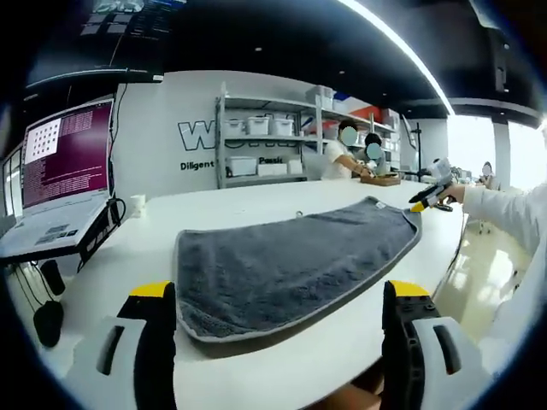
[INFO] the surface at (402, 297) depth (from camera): 0.2 feet
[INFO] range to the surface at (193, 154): 8.3 feet
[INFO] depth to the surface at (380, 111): 13.7 feet
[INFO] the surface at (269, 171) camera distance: 8.7 feet
